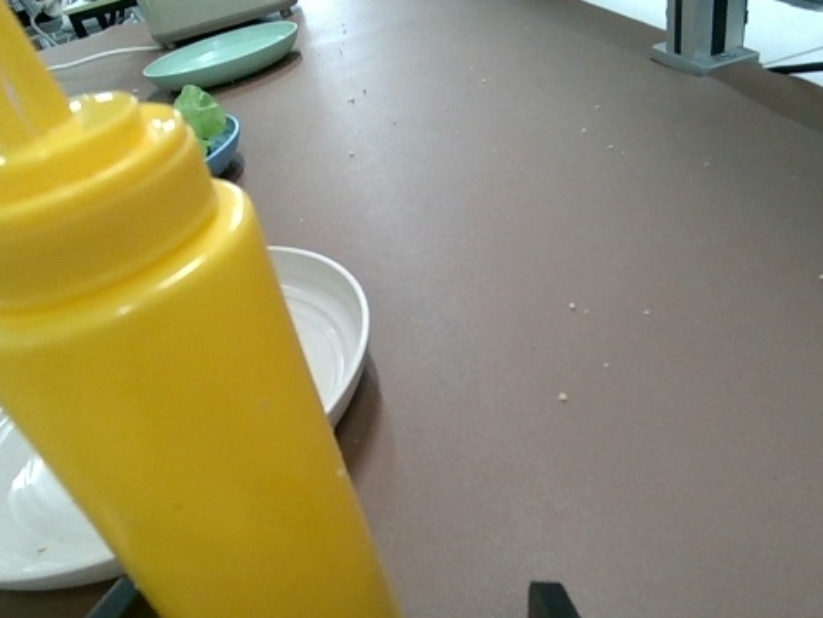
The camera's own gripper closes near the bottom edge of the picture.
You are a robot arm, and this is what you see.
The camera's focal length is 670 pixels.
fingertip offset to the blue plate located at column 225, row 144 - 4.4 inches left, then 7.0 inches up, then 14.3 inches forward
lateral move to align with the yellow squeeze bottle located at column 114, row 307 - 0.9 inches left
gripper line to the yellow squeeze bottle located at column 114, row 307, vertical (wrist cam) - 2.9 inches up
